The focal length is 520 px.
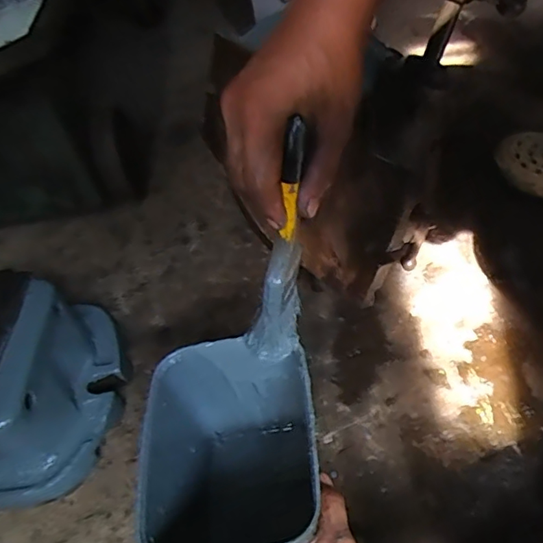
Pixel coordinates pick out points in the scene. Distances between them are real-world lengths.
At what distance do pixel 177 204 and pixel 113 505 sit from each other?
0.44 m

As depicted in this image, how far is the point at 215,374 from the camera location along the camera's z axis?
44.2cm

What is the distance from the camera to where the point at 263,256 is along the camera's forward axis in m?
0.72

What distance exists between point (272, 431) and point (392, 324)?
0.618 ft

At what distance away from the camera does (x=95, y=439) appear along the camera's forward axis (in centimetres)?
54.2

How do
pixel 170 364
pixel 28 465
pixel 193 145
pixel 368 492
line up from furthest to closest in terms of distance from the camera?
pixel 193 145 → pixel 28 465 → pixel 368 492 → pixel 170 364

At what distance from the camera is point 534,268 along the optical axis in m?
0.62

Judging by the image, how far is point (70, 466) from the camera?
525mm

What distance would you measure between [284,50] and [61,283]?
0.56 metres

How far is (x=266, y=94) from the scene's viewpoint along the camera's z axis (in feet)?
0.95

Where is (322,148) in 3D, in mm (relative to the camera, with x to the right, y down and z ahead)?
(32, -73, 308)

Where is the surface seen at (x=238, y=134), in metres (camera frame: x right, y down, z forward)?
(-0.017, -0.079, 0.307)

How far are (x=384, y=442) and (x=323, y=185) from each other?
0.30m

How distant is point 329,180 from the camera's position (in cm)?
31.8

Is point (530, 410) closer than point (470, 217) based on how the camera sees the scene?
Yes

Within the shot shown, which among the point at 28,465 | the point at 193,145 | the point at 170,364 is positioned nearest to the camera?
the point at 170,364

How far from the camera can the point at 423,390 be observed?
0.53 m

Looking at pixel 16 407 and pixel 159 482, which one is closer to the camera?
pixel 159 482

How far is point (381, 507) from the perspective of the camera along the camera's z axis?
1.515 ft

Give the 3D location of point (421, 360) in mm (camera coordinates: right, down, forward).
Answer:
(168, 99, 557)

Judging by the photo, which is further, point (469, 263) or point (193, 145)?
point (193, 145)

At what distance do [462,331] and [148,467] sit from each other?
1.205 ft

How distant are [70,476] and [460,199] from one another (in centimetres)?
56.8
